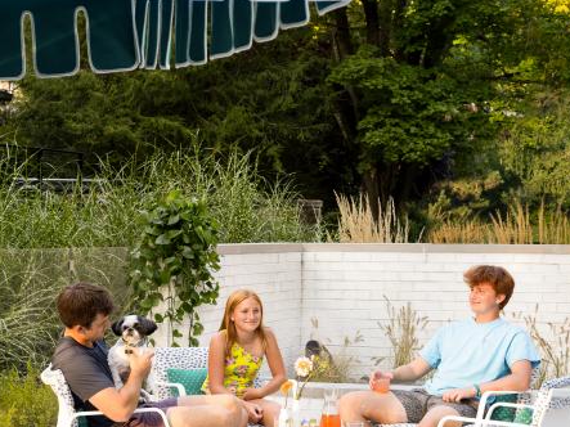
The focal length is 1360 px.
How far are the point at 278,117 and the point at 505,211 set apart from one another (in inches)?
198

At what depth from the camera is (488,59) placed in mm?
26201

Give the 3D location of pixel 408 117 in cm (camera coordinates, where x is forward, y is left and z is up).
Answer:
(2570, -232, 180)

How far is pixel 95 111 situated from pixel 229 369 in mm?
21353

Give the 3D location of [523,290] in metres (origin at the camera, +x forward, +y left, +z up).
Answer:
(12.28, -2.14, -0.69)

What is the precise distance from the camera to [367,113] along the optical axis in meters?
26.3

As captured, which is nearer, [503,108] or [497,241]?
[497,241]

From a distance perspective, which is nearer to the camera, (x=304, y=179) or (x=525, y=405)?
(x=525, y=405)

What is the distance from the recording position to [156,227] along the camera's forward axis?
31.8ft

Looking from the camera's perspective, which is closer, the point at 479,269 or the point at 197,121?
the point at 479,269

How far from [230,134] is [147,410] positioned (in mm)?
20874

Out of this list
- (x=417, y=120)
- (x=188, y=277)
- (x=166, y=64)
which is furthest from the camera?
(x=417, y=120)

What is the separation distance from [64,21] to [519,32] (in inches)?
843

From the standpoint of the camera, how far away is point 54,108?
2934cm

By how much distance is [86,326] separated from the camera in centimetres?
636

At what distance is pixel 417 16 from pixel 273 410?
1891 centimetres

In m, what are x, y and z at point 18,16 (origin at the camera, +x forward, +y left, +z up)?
(5.54, 1.08, 0.80)

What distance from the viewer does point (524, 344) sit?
7.20 m

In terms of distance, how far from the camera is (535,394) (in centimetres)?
681

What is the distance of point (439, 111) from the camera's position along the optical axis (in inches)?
980

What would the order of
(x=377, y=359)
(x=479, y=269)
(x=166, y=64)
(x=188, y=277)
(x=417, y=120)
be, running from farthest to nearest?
(x=417, y=120)
(x=377, y=359)
(x=188, y=277)
(x=479, y=269)
(x=166, y=64)

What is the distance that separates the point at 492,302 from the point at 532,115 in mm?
19424

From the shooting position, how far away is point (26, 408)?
7.78m
